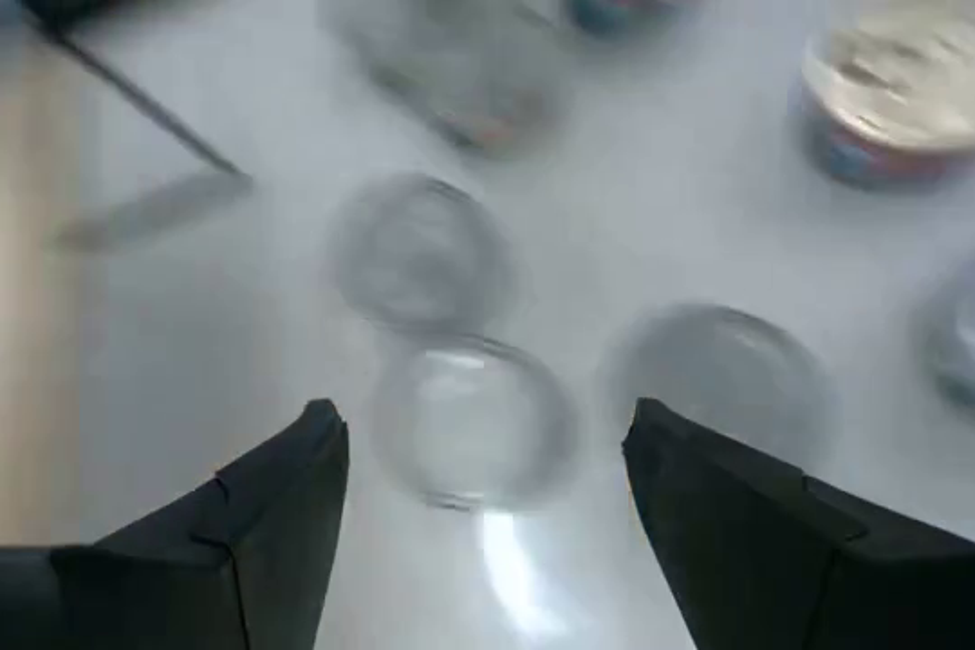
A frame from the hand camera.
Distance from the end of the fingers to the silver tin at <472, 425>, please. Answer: 6.6in
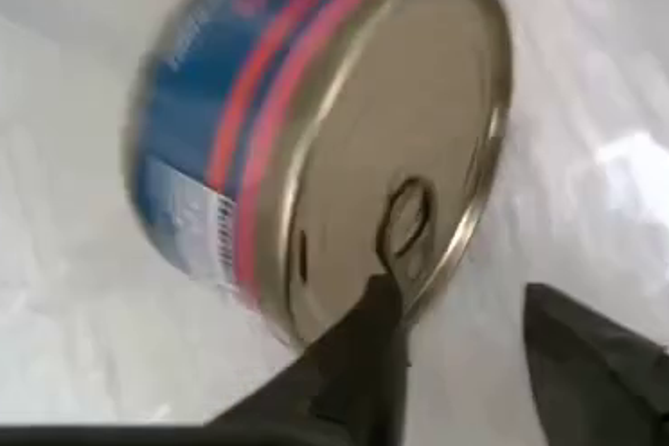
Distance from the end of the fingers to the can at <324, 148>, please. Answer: 1.6in
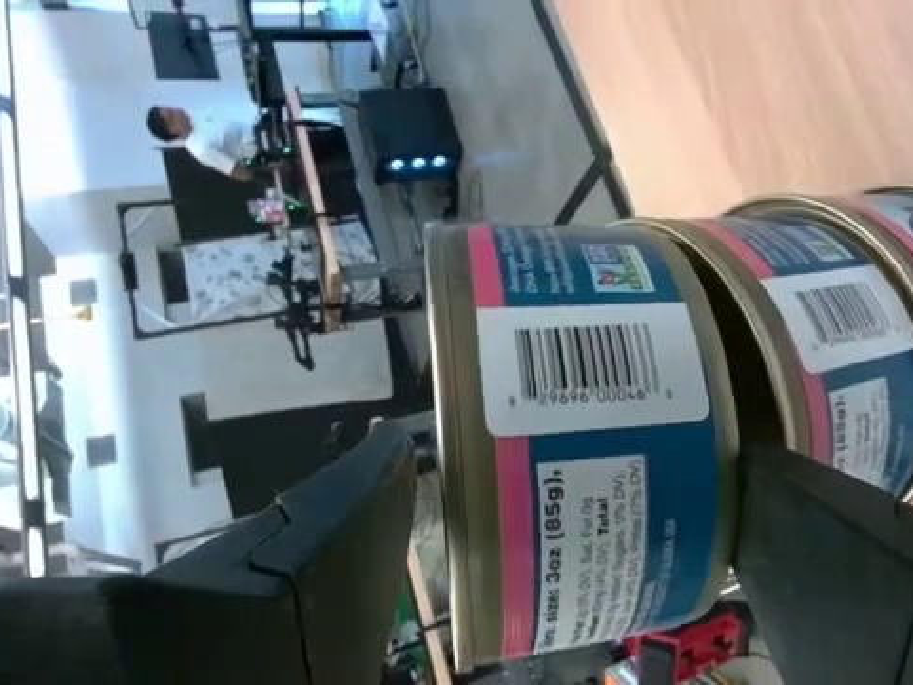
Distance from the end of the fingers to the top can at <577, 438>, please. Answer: 0.9in
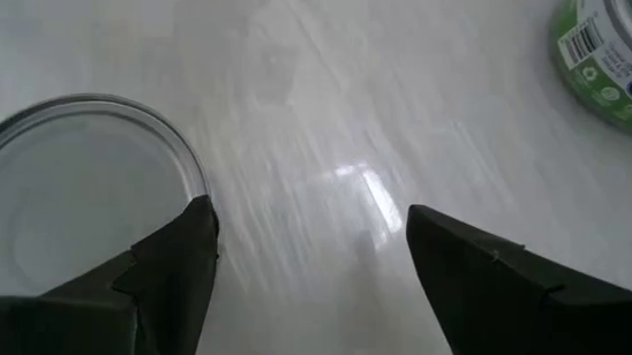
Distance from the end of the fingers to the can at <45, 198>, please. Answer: 3.7in
